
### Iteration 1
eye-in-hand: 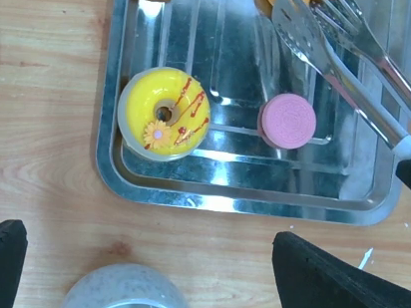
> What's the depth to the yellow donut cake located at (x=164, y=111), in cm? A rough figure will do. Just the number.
31

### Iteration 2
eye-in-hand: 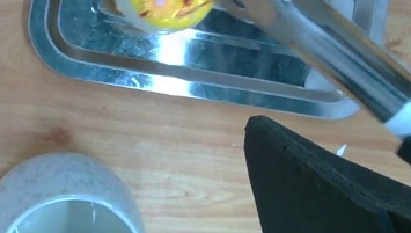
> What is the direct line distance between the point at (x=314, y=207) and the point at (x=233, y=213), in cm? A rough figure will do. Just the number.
28

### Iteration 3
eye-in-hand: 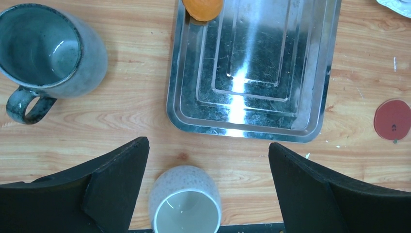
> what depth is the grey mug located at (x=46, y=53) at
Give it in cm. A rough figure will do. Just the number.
26

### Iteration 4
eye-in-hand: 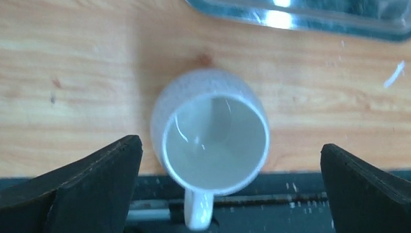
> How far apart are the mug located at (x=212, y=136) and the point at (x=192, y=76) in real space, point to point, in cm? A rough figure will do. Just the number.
8
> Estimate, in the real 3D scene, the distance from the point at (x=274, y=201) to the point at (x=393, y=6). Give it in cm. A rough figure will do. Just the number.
24
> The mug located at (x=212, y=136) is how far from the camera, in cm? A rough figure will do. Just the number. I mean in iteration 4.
30
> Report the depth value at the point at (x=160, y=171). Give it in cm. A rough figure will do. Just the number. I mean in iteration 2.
36
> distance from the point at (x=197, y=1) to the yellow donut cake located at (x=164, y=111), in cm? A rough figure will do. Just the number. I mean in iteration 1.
10
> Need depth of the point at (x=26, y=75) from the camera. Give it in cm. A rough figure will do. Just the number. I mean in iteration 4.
28
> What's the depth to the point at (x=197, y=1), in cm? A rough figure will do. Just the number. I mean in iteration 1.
35
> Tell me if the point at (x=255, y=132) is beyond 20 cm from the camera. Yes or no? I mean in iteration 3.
Yes
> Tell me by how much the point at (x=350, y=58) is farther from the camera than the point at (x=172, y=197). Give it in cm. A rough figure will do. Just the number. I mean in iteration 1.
6
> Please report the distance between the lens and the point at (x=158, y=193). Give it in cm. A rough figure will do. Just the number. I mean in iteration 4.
33
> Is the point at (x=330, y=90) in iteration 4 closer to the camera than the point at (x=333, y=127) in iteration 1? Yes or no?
Yes
